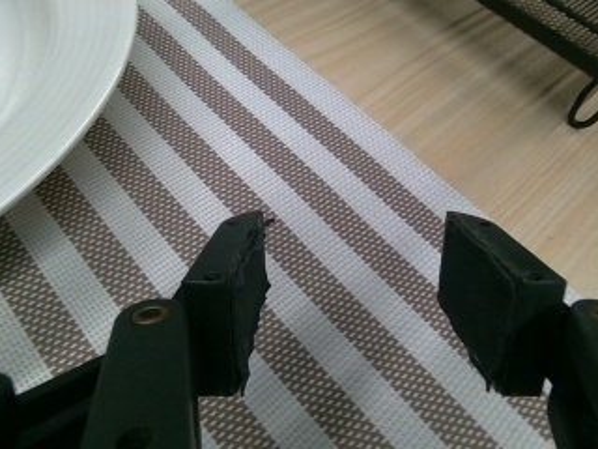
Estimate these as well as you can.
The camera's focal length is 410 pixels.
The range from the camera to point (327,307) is 12.7 cm.
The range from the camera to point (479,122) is 17.0 cm.
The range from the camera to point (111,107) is 16.0 cm.
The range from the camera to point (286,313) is 12.5 cm.
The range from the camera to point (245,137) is 15.8 cm.
